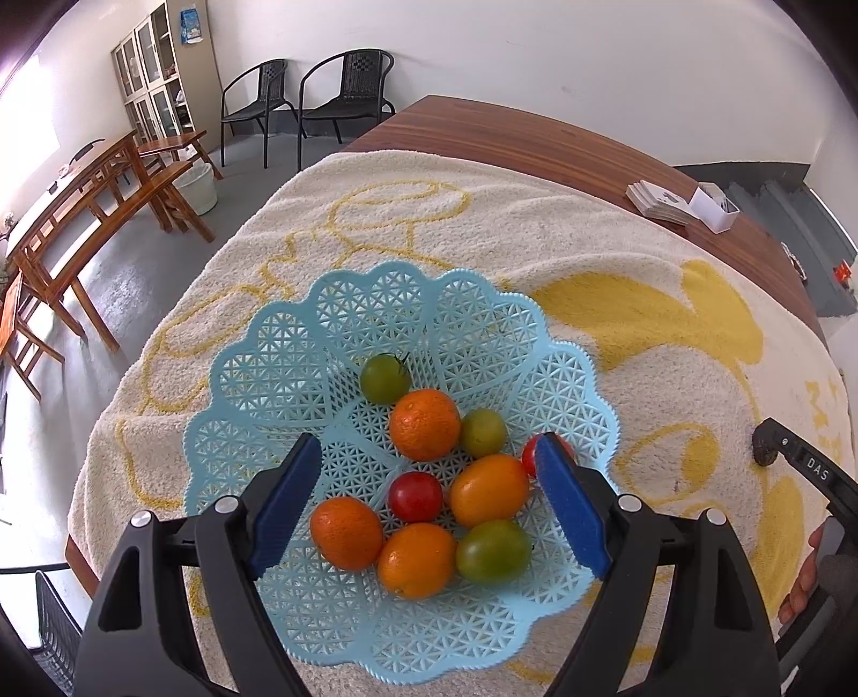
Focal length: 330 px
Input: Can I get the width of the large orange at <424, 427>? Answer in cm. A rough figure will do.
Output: 4 cm or so.
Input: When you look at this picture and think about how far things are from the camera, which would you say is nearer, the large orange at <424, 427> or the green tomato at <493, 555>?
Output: Going with the green tomato.
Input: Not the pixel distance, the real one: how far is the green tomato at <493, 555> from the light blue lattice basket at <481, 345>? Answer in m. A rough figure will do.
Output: My estimate is 0.12 m.
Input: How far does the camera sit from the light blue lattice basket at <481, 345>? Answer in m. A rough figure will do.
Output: Estimated at 0.20 m.
